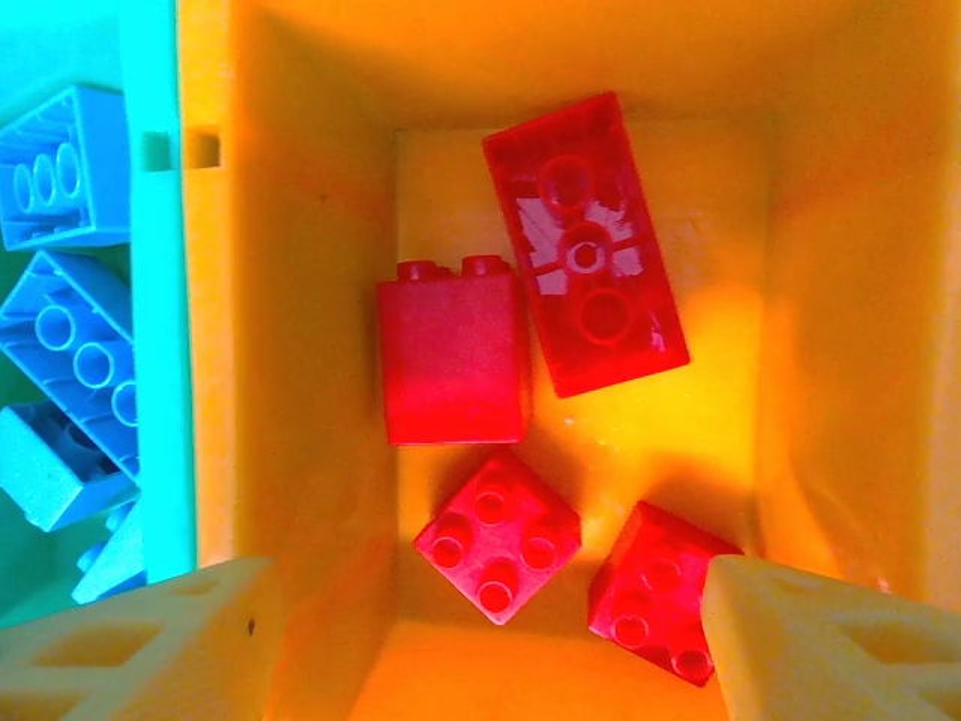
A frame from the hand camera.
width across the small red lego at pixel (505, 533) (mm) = 35
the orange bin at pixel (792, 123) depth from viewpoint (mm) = 131
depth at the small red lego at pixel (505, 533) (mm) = 148
